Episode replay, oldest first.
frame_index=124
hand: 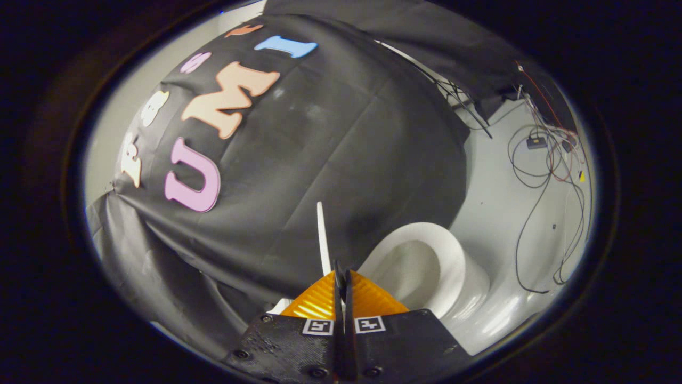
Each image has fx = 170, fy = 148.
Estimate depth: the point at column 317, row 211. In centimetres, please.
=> 52.7
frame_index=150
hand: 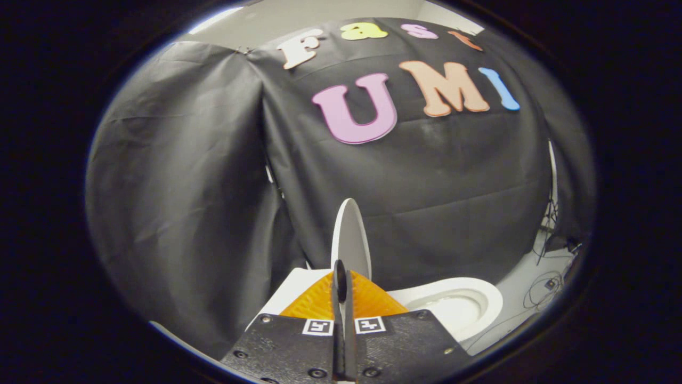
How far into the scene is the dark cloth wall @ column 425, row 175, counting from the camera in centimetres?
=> 50.7
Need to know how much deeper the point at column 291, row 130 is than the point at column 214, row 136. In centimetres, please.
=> 17.1
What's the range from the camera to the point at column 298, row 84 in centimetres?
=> 55.8
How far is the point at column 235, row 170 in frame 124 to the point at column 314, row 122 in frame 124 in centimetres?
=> 31.8
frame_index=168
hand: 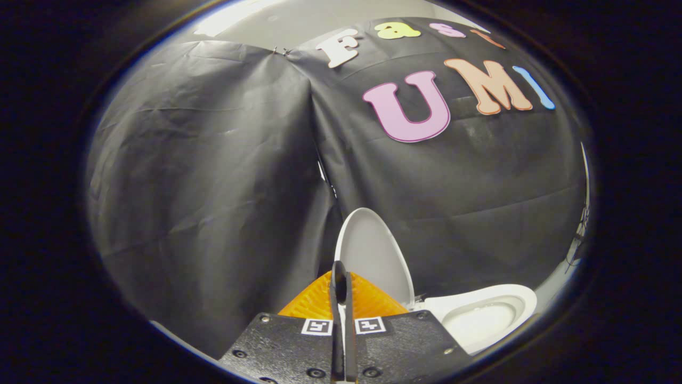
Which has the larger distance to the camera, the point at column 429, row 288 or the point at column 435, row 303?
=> point at column 429, row 288
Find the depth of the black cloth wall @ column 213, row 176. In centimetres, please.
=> 35.3
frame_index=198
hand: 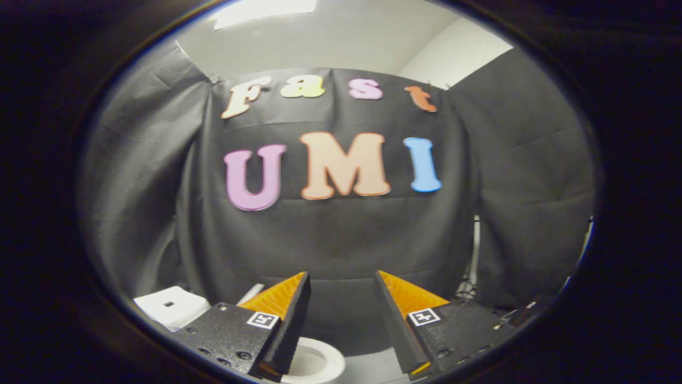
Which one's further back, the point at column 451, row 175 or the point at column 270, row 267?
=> point at column 451, row 175
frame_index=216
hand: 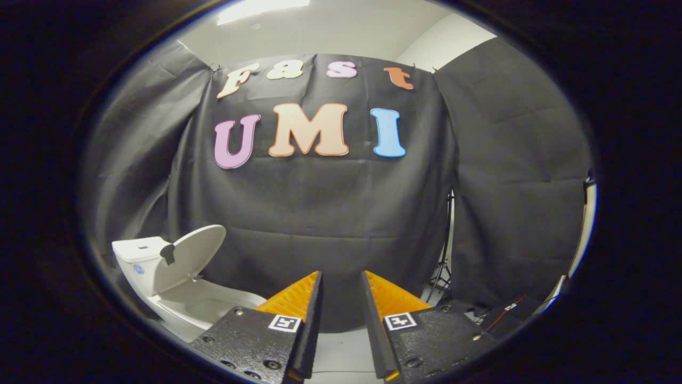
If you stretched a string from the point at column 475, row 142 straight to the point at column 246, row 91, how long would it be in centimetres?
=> 135.1
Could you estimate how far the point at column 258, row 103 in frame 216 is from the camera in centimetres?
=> 67.6
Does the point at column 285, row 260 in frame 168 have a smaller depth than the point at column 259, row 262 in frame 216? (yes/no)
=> yes
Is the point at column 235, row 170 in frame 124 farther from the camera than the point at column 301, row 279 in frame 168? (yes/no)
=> yes
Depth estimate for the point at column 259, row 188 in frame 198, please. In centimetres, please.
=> 58.9
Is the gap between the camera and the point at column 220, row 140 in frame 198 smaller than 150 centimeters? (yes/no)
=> yes
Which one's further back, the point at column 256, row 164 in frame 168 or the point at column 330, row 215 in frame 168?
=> point at column 330, row 215 in frame 168
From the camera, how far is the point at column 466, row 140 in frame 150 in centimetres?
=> 45.9
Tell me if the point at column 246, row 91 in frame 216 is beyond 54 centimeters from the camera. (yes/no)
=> yes
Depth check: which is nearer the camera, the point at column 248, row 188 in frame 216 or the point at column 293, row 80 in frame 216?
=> point at column 248, row 188 in frame 216
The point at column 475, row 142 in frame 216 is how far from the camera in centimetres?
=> 69.9
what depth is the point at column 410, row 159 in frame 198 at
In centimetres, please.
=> 71.1
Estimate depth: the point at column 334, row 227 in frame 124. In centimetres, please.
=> 53.9
